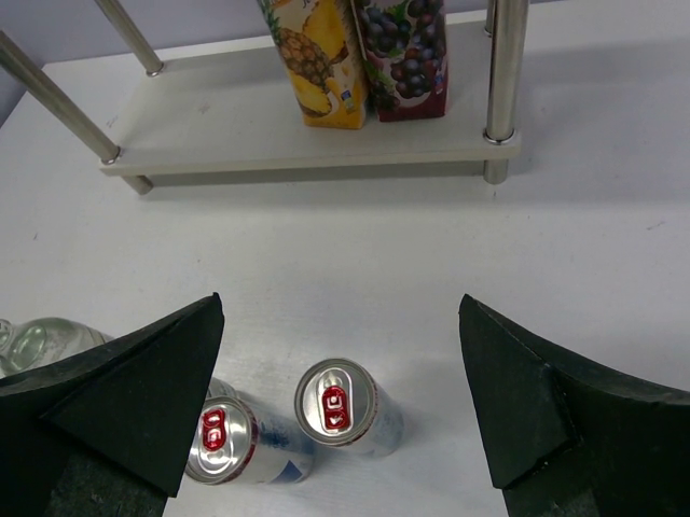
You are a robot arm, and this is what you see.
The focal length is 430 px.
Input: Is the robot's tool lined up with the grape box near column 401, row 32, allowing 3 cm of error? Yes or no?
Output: No.
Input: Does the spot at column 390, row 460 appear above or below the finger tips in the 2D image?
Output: Below.
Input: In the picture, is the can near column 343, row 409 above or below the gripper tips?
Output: Below.
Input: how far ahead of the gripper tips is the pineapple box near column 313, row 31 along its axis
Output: ~29.4 cm.
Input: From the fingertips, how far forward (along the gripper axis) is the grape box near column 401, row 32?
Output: ~28.8 cm.
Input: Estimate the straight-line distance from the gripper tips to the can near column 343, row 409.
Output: ~12.7 cm.
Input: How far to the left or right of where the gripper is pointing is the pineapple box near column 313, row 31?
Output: 3.2 cm left.
